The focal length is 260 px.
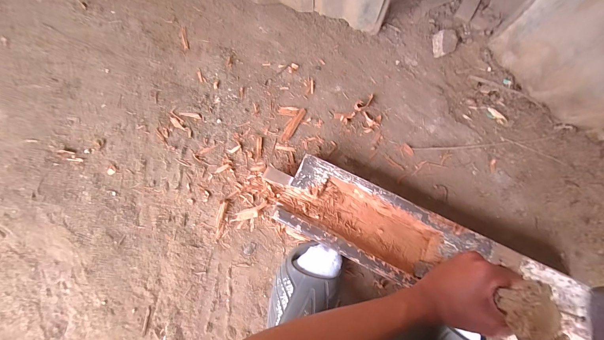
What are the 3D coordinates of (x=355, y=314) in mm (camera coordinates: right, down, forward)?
(60, 164, 293)

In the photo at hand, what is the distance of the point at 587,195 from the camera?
48.9 cm

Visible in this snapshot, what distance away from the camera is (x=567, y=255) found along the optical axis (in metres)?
0.472

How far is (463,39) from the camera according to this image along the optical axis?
1.773ft

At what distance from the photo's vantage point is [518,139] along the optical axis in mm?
516

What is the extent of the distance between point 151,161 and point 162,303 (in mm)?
287

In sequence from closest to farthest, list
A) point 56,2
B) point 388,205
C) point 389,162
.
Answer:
point 388,205, point 389,162, point 56,2

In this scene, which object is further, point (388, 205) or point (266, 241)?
point (266, 241)

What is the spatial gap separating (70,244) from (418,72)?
785 mm

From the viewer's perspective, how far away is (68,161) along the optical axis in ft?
1.800

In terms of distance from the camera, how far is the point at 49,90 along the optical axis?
0.539 m

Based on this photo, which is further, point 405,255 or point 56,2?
point 56,2

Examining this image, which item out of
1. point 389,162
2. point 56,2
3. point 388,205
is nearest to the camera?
point 388,205

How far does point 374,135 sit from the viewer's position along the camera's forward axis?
0.517 metres

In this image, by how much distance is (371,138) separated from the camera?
1.703 ft

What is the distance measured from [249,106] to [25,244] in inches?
20.71

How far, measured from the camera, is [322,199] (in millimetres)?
473

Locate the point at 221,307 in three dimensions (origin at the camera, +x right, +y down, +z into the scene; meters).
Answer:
(-0.159, 0.271, 0.507)

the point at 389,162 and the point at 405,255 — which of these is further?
the point at 389,162

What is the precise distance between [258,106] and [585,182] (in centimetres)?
65.8

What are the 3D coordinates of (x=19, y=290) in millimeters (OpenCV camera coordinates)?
(-550, 234, 501)

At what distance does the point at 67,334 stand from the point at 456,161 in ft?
2.703

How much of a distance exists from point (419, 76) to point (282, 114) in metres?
0.294
